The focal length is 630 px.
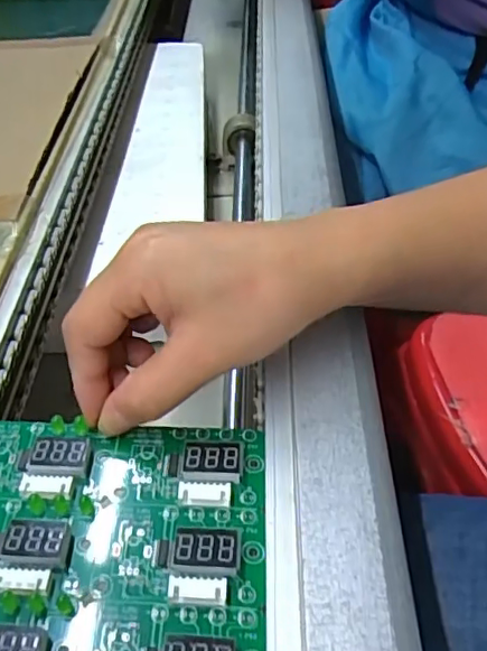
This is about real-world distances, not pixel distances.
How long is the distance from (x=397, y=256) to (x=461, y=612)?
234 millimetres

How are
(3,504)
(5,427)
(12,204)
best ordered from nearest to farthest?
(3,504) < (5,427) < (12,204)

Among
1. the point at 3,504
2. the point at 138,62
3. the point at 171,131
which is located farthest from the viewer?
the point at 138,62

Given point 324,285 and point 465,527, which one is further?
point 465,527

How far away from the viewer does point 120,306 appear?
0.244 meters

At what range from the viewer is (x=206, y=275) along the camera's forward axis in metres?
0.237

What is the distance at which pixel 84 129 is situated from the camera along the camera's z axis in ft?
1.504

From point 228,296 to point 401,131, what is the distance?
2.081ft

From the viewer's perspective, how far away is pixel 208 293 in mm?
238

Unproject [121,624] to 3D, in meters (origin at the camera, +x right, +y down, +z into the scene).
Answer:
(-0.042, 0.102, 0.215)

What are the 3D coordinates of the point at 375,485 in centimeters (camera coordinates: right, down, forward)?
(4.9, 6.0, 24.2)

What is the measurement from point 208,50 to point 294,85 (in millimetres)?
530

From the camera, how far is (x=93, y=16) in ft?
1.983

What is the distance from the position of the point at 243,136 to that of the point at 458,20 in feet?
1.383

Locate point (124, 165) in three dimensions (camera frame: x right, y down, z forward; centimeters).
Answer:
(-10.1, -13.7, 52.3)

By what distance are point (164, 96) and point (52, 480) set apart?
474 millimetres

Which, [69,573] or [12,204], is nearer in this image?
[69,573]

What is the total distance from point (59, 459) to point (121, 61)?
17.48 inches

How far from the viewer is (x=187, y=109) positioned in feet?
1.952

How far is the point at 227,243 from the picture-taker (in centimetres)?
24.6

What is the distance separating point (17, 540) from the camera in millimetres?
228

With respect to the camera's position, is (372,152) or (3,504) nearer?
(3,504)

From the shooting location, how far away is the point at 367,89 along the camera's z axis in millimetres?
805
